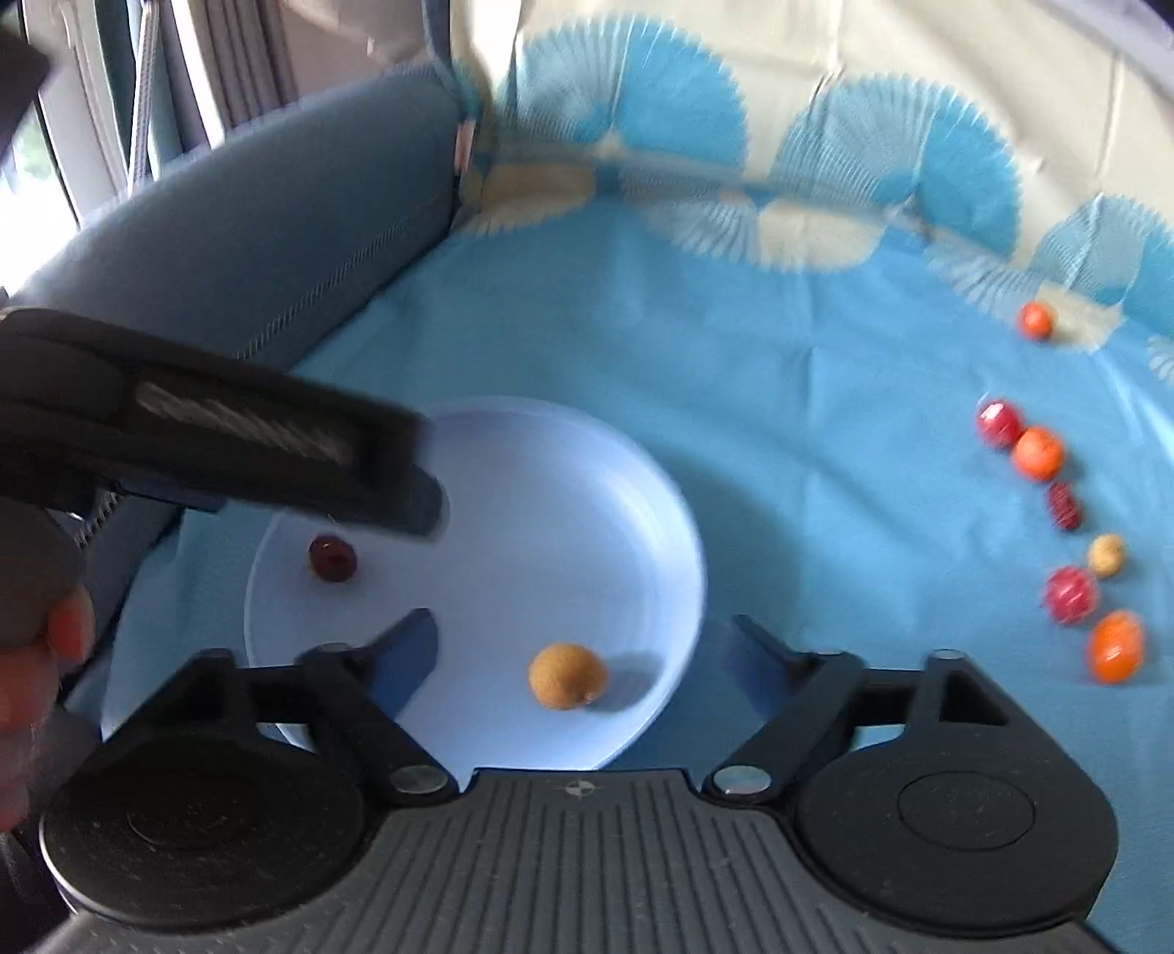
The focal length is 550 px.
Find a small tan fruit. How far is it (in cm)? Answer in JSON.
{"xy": [569, 677], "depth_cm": 18.7}
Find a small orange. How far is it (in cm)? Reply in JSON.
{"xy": [1037, 455], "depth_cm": 25.0}
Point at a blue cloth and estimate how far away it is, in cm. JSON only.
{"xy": [805, 405], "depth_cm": 30.6}
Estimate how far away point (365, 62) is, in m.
0.622
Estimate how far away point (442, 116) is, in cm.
44.1
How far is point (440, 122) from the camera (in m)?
0.440
